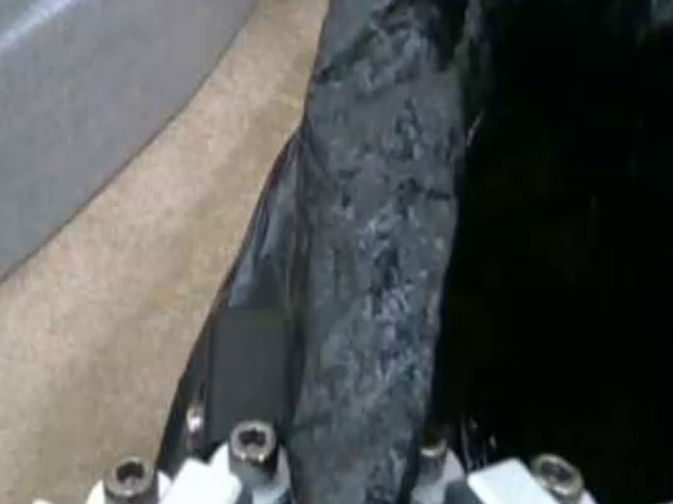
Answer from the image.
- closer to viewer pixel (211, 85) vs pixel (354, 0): Pixel (354, 0).
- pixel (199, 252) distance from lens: 23.5 inches.
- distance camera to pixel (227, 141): 27.2 inches.
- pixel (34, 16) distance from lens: 18.6 inches.
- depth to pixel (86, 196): 23.3 inches.
